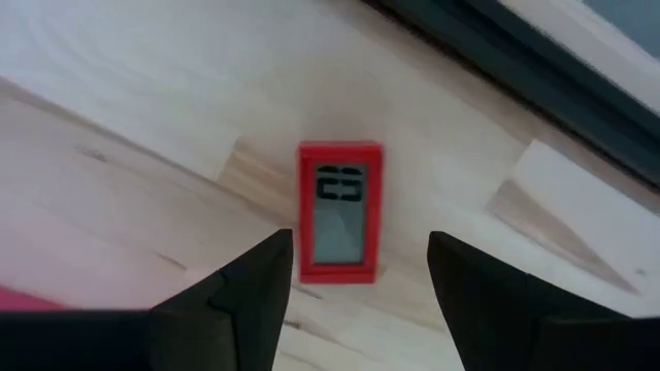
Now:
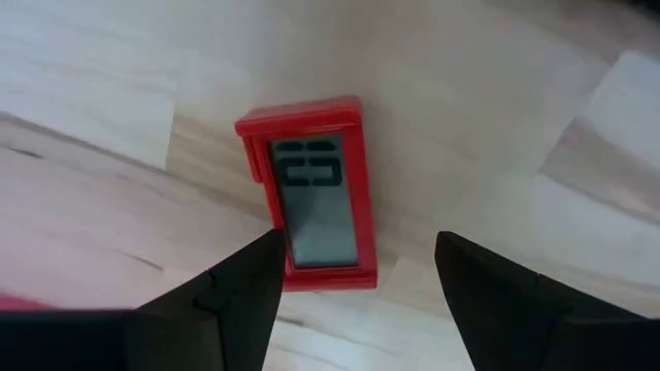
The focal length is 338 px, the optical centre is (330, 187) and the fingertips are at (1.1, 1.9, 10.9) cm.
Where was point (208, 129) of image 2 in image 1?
[259, 154]
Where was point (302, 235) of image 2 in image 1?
[324, 238]
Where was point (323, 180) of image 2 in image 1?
[348, 196]
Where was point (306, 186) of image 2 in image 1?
[335, 199]
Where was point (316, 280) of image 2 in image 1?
[327, 276]
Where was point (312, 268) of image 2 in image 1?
[326, 265]
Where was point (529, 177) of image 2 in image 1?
[478, 213]
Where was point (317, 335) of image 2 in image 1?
[310, 338]
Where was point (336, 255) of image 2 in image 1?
[346, 256]
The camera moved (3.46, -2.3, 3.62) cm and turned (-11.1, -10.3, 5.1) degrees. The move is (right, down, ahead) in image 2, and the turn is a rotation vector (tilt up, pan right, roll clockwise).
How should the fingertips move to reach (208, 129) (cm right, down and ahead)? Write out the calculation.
In image 1: (259, 154)
Lens distortion: small
Without the rotation = (259, 154) rotated by (11.1, 10.3, -5.1) degrees = (314, 91)
Disparity in x = 314 - 208 = 106 px
Pixels from centre = 314 - 330 = -16 px
Depth = (focal length * move right - pixels from centre * move ahead) / disparity = (338 * 3.46 - (-16) * 3.62) / 106 = (1169.48 - (-57.92)) / 106 = 1227.4 / 106 = 11.6 cm
Right of the camera = (x - centre x) * depth / focal length = (208 - 330) * 11.6 / 338 = -4.2 cm
Down from the camera = (y - centre y) * depth / focal length = (129 - 187) * 11.6 / 338 = -2.0 cm
Offset = (right, down, depth) - fingertips = (-4.2, -2.0, 11.6) - (1.1, 1.9, 10.9) = (-5.3, -3.9, 0.7) cm
Between the fingers? no
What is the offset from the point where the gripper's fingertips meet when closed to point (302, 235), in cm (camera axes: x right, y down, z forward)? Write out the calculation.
In image 1: (324, 238)
Lens distortion: small
Without the rotation = (324, 238) rotated by (11.1, 10.3, -5.1) degrees = (387, 170)
Disparity in x = 387 - 302 = 85 px
Pixels from centre = 387 - 330 = 57 px
Depth = (focal length * move right - pixels from centre * move ahead) / disparity = (338 * 3.46 - 57 * 3.62) / 85 = (1169.48 - 206.34) / 85 = 963.14 / 85 = 11.3 cm
Right of the camera = (x - centre x) * depth / focal length = (302 - 330) * 11.3 / 338 = -0.9 cm
Down from the camera = (y - centre y) * depth / focal length = (235 - 187) * 11.3 / 338 = 1.6 cm
Offset = (right, down, depth) - fingertips = (-0.9, 1.6, 11.3) - (1.1, 1.9, 10.9) = (-2.0, -0.3, 0.4) cm
Between the fingers? yes
